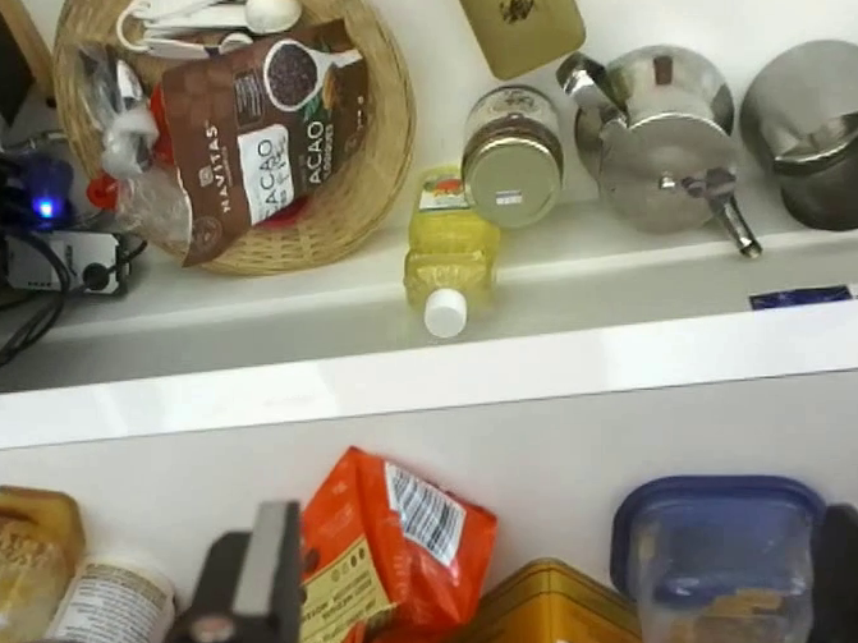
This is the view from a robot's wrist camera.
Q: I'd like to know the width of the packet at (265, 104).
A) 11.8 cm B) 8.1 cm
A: A
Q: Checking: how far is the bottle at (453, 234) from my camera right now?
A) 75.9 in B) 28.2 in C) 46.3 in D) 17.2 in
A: B
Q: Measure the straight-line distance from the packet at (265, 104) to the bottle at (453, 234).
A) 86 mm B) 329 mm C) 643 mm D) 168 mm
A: D
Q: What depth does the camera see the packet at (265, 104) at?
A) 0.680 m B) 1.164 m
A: A
